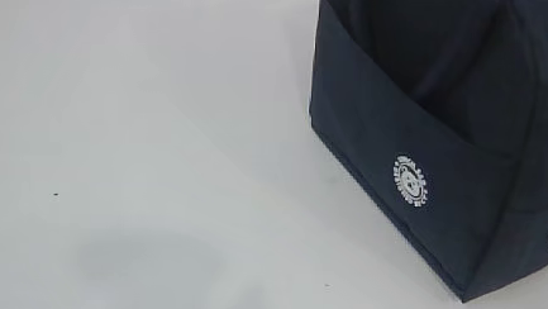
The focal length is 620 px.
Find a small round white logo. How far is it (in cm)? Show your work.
Pixel: (410, 180)
Opposite edges: (400, 155), (420, 205)
Size in the image = sqrt((420 - 400)^2 + (205 - 155)^2) = 54 px
True size: about 3.4 cm
Distance from the camera = focal length * true size / size in the image = 620 * 3.4 / 54 = 39.0 cm
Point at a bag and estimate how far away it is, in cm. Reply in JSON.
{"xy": [494, 75], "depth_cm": 30.2}
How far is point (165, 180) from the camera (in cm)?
47.1
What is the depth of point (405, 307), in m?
0.400
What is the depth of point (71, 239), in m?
0.434
